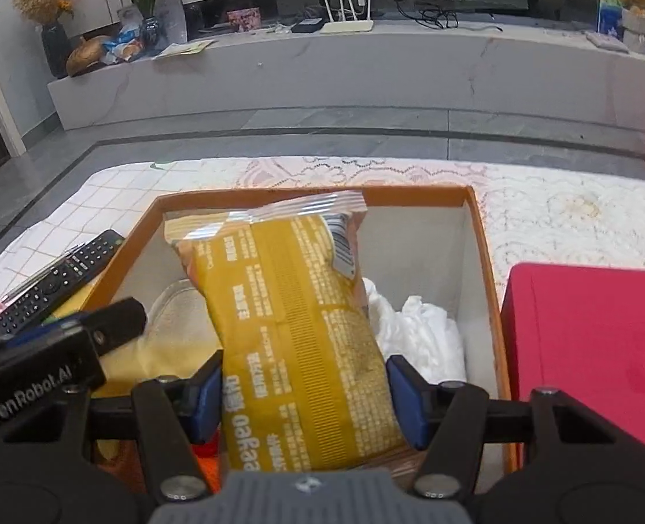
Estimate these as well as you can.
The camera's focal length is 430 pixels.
In this image, the depth of pixel (22, 180) is roughly 1.66 meters.
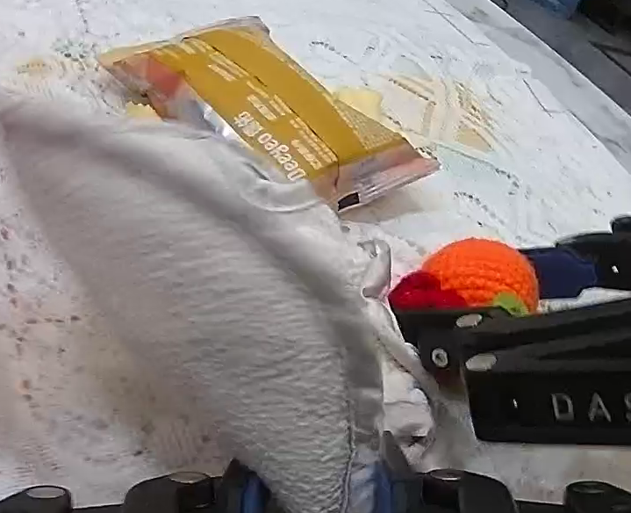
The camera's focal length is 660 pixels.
In this image, the depth of pixel (90, 53) is roughly 0.26 meters.
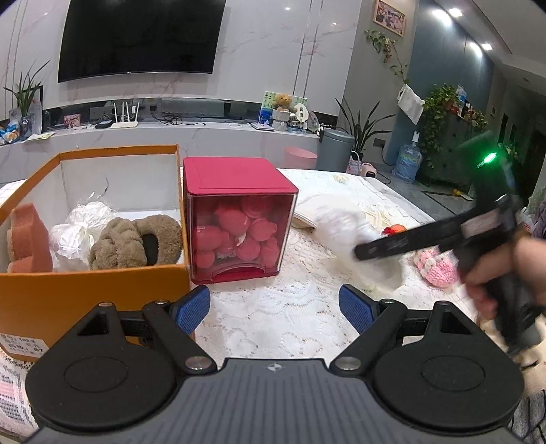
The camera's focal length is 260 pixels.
In this image, the depth of pixel (175, 112) is roughly 1.67 meters.
